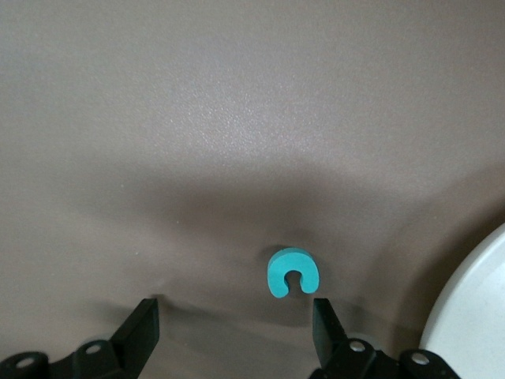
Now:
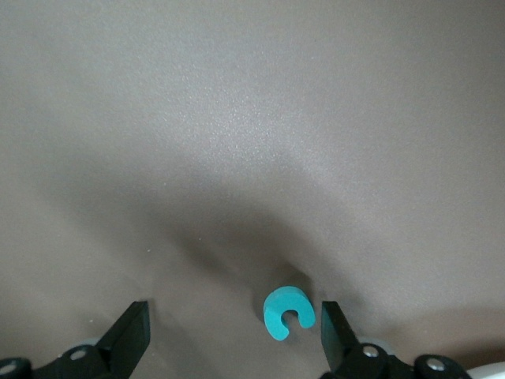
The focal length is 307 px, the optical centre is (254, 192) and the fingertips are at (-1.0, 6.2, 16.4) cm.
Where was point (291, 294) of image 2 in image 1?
[296, 256]
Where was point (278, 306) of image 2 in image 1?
[283, 264]
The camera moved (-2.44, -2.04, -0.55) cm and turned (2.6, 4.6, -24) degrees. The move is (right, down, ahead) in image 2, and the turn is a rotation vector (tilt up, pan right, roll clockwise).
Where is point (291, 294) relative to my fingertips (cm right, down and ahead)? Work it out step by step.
Same point in image 1: (296, 256)
Lens distortion: small
Corrected for the turn = (296, 256) rotated by (-2.6, -4.6, 24) degrees = (239, 277)
Parallax in x = 239 - 291 = -52 px
Pixels from centre = 239 - 254 = -15 px
Depth = (focal length × move right - pixels from centre × move ahead) / parallax = (307 × (-2.44) - (-15) × (-0.55)) / (-52) = (-749.08 - 8.25) / (-52) = -757.33 / (-52) = 14.6 cm
Right of the camera = (x - centre x) × depth / focal length = (291 - 254) × 14.6 / 307 = 1.8 cm
Down from the camera = (y - centre y) × depth / focal length = (294 - 192) × 14.6 / 307 = 4.9 cm
Offset = (right, down, depth) - fingertips = (1.8, 4.9, 14.6) - (-1.0, 6.2, 16.4) = (2.8, -1.3, -1.8) cm
Between the fingers? maybe
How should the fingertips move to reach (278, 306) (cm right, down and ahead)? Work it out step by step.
Same point in image 1: (283, 264)
Lens distortion: small
Corrected for the turn = (283, 264) rotated by (-2.6, -4.6, 24) degrees = (224, 279)
Parallax in x = 224 - 278 = -54 px
Pixels from centre = 224 - 254 = -30 px
Depth = (focal length × move right - pixels from centre × move ahead) / parallax = (307 × (-2.44) - (-30) × (-0.55)) / (-54) = (-749.08 - 16.5) / (-54) = -765.58 / (-54) = 14.2 cm
Right of the camera = (x - centre x) × depth / focal length = (278 - 254) × 14.2 / 307 = 1.1 cm
Down from the camera = (y - centre y) × depth / focal length = (306 - 192) × 14.2 / 307 = 5.3 cm
Offset = (right, down, depth) - fingertips = (1.1, 5.3, 14.2) - (-1.0, 6.2, 16.4) = (2.1, -0.9, -2.2) cm
Between the fingers? maybe
